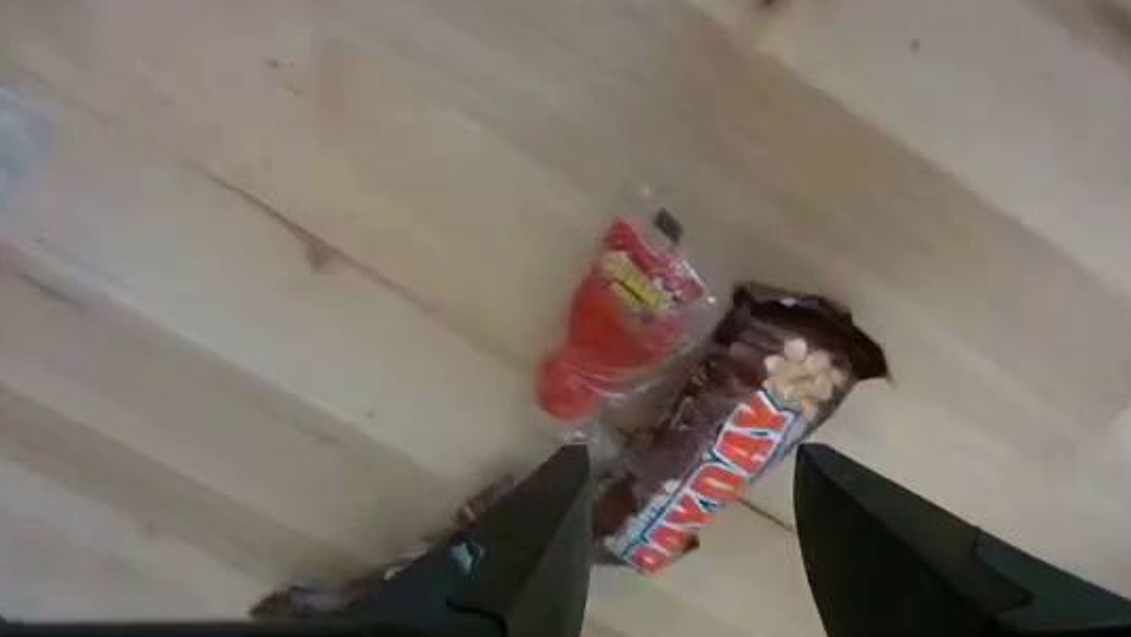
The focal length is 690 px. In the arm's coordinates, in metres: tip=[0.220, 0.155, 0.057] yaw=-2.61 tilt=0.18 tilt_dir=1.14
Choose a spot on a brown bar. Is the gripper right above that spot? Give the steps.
Brown bar: pixel (717, 458)
Where the gripper would land: (724, 366)
Error right in the picture ≈ -0.001 m
Error up in the picture ≈ -0.021 m
Picture right, in the arm's axes = (cos(yaw), sin(yaw)) = (cos(-2.61), sin(-2.61)) = (-0.862, -0.507)
Picture up, in the arm's axes = (-sin(yaw), cos(yaw)) = (0.507, -0.862)
Move = error right * picture right + error up * picture up = -0.001 * (-0.862, -0.507) + (-0.021) * (0.507, -0.862) = (-0.010, 0.019) m
Goal = tip + move = (0.220, 0.155) + (-0.010, 0.019) = (0.210, 0.174) m
Distance to move = sqrt((-0.010)^2 + 0.019^2) = 0.021 m
Lined up (within 0.02 m)? 0.021 >= 0.02, so no
